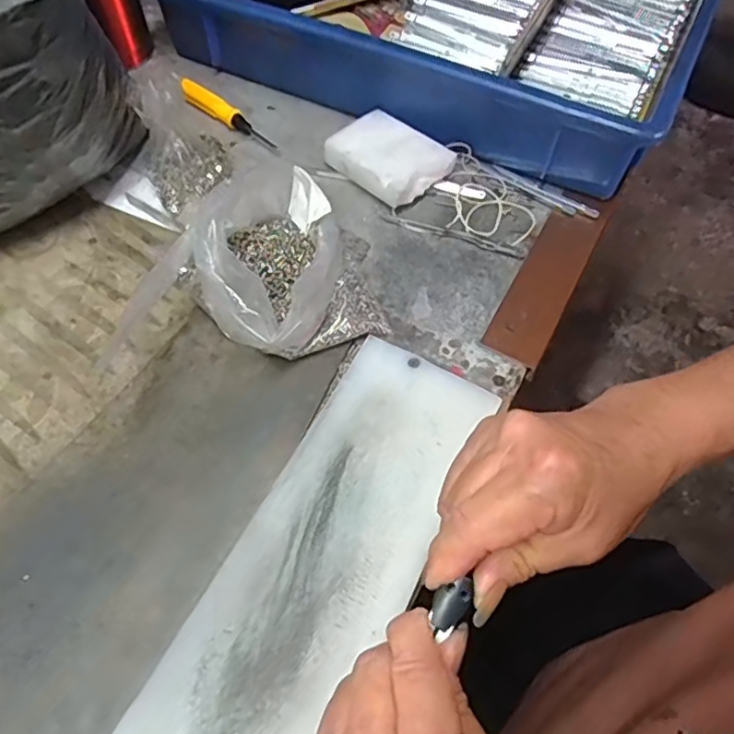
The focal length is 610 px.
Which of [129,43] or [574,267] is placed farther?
[129,43]

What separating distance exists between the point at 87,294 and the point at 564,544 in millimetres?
340

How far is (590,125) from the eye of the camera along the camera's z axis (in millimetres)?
404

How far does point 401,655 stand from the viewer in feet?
0.747

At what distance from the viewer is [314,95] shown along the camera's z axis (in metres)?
0.507

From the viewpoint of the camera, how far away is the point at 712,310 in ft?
3.882

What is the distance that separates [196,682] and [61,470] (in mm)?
144

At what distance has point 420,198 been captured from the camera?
459mm

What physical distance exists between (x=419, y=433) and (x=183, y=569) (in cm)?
14.9

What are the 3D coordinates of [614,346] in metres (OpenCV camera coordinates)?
(0.463, -0.039, 1.143)

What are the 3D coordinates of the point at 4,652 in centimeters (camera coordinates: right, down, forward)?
(-17.9, 14.1, 30.2)

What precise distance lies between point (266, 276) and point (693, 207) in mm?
1239

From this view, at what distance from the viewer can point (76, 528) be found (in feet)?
1.091

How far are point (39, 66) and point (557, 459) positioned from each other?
330 mm

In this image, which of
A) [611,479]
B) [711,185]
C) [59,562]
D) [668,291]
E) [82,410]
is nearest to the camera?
[611,479]

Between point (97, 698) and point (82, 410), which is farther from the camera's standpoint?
point (82, 410)

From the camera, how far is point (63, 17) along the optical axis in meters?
0.340

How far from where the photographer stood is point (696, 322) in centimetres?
117.3

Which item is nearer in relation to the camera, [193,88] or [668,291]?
[193,88]

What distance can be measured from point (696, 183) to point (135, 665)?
1470 mm

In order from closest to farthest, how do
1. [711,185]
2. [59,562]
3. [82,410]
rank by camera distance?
[59,562] < [82,410] < [711,185]

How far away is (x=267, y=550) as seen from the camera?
0.323 metres

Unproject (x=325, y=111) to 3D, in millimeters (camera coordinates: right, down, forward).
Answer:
(-35, -213, 509)
